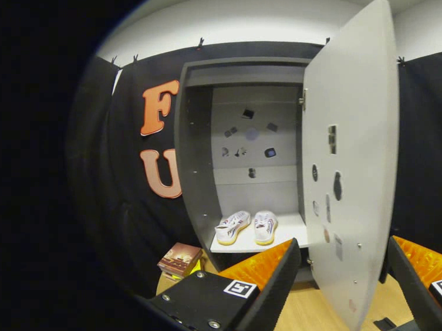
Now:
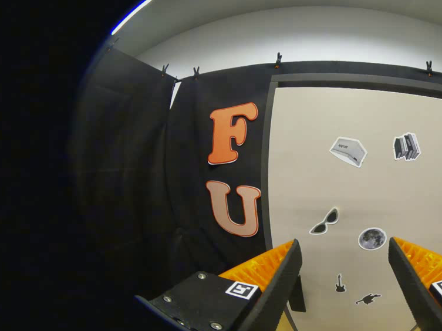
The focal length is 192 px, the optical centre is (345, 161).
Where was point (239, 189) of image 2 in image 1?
[165, 153]
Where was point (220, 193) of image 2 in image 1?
[151, 160]
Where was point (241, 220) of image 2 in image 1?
[169, 182]
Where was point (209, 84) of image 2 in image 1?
[144, 68]
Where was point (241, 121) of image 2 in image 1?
[166, 96]
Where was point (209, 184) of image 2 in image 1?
[143, 154]
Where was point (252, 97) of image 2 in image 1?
[176, 76]
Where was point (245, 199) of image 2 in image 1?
[170, 161]
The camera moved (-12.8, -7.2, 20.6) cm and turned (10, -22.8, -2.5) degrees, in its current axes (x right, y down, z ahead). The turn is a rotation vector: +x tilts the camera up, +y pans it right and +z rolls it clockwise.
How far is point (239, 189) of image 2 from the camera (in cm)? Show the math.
Same point in image 1: (165, 153)
Lens distortion: too large to triangulate
Depth by eye ≈ 76.4 cm
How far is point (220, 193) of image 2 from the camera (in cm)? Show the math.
Same point in image 1: (151, 160)
Lens distortion: too large to triangulate
Depth by eye ≈ 76.2 cm
